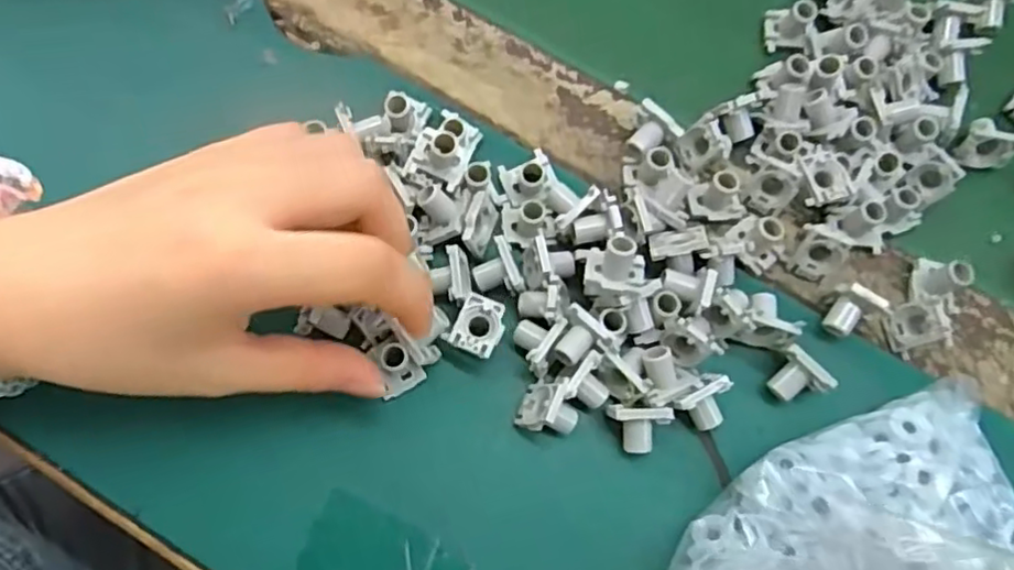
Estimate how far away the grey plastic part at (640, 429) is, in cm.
25.3
